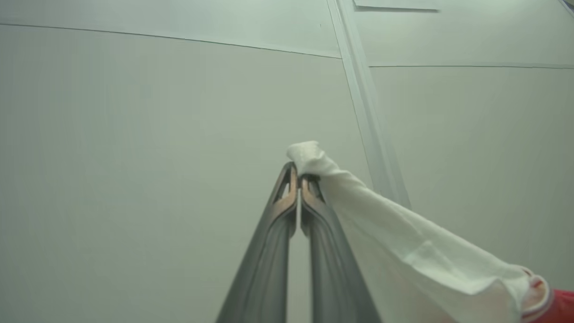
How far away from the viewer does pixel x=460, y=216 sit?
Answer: 448 mm.
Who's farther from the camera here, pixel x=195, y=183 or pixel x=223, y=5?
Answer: Pixel x=223, y=5, I'd say.
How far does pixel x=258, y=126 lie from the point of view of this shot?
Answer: Maybe 398 mm.
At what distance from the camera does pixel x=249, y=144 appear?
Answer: Maybe 386 mm.
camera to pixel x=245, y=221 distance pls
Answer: The depth is 356 mm.
